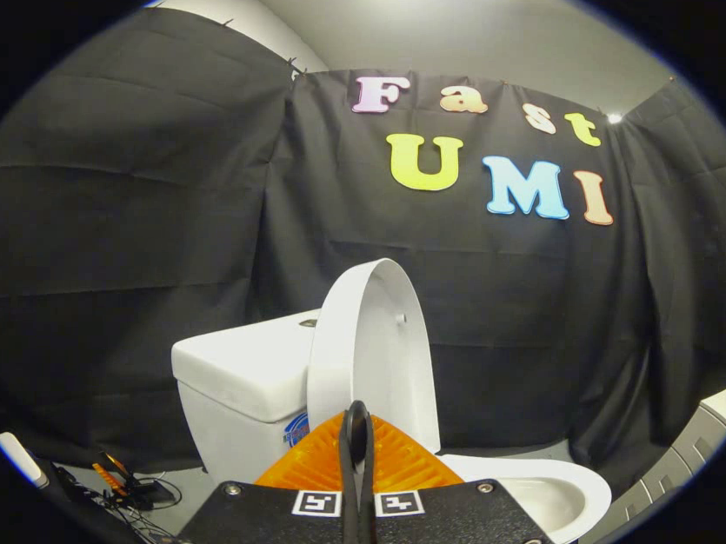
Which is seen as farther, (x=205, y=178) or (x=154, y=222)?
(x=205, y=178)

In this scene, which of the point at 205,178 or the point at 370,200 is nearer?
the point at 205,178

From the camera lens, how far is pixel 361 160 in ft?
3.773

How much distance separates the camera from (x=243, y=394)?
142 mm

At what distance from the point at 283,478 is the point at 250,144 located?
1.218m

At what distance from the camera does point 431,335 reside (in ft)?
3.361

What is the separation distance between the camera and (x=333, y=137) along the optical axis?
116.5 cm

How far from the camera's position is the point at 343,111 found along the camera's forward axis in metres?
1.197

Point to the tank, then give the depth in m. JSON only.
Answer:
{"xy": [243, 374], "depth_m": 0.145}

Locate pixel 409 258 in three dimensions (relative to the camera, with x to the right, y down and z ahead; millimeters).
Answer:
(176, -61, 1084)

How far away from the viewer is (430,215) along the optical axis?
3.662 ft

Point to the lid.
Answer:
(373,348)

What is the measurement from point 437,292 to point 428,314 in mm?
101

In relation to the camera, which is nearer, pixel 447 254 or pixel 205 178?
pixel 205 178

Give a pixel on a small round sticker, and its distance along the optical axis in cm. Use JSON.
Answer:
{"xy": [296, 427], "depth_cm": 14.9}

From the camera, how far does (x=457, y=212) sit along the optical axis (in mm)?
1099

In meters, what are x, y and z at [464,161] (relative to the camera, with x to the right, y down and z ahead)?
(0.451, -0.583, 1.140)

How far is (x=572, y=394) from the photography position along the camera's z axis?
2.975 feet

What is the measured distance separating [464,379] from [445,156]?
108.6 centimetres

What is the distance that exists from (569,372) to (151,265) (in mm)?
1617
